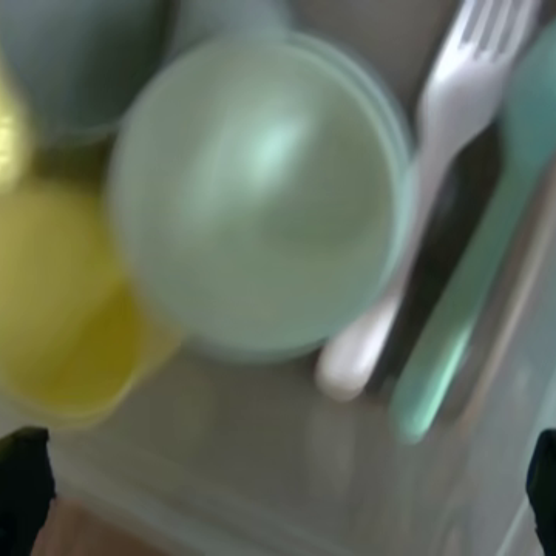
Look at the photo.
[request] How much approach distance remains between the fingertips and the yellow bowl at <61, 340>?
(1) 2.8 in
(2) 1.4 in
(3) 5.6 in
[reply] 1
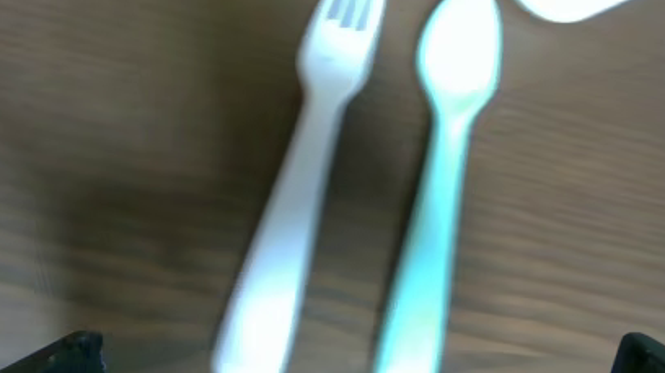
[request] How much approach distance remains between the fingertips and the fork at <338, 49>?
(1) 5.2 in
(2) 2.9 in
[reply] 1
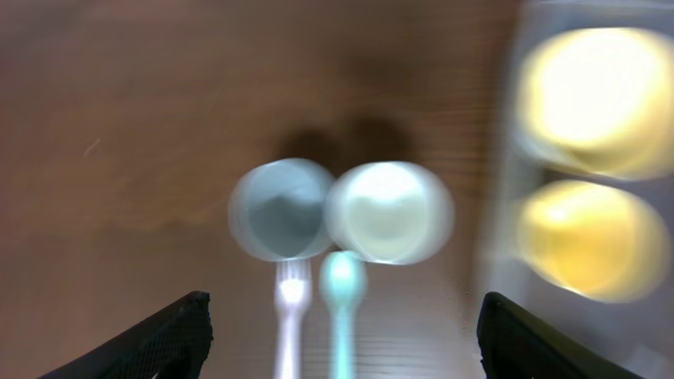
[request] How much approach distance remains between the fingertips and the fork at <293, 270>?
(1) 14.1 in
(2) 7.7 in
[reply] 2
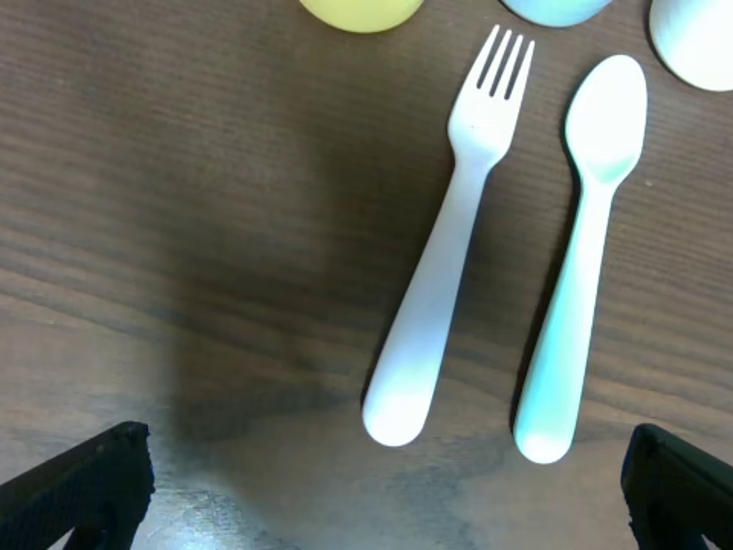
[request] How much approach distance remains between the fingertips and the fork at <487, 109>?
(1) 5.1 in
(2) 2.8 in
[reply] 1
